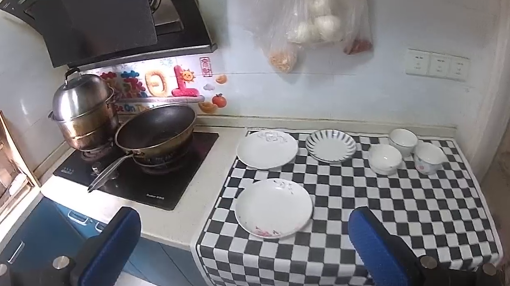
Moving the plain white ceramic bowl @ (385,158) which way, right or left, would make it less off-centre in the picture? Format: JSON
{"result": "left"}
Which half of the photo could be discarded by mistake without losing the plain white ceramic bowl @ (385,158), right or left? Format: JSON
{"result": "left"}
